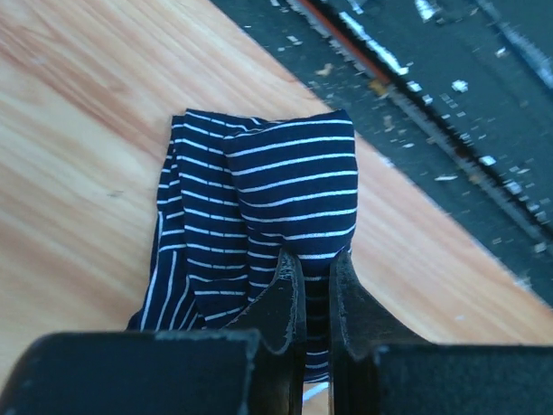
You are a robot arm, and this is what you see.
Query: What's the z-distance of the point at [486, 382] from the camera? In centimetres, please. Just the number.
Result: 3.0
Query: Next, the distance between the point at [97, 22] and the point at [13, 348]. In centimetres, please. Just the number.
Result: 12.8
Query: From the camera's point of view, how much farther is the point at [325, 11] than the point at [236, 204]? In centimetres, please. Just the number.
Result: 3.5
